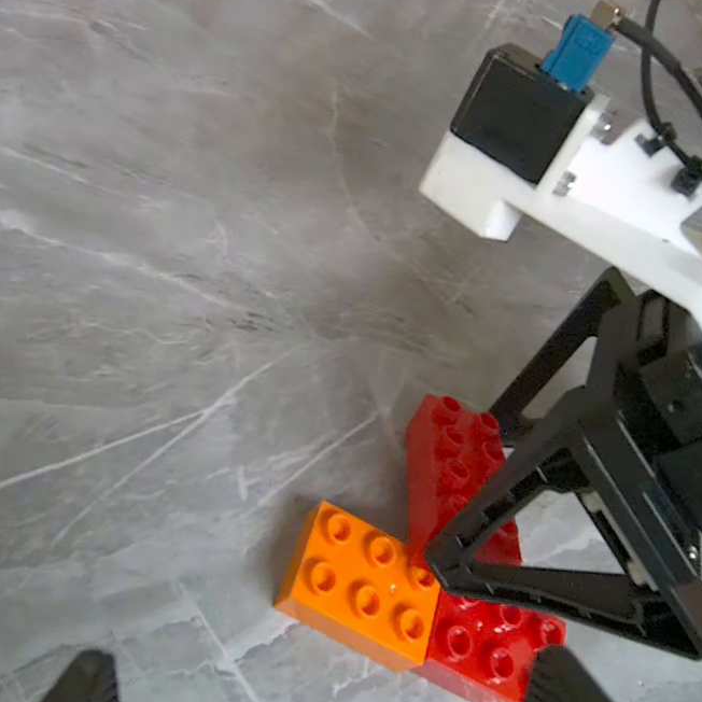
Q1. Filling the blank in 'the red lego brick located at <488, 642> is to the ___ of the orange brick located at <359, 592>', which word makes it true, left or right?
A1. right

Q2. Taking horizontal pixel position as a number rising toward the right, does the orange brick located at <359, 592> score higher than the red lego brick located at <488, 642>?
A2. no

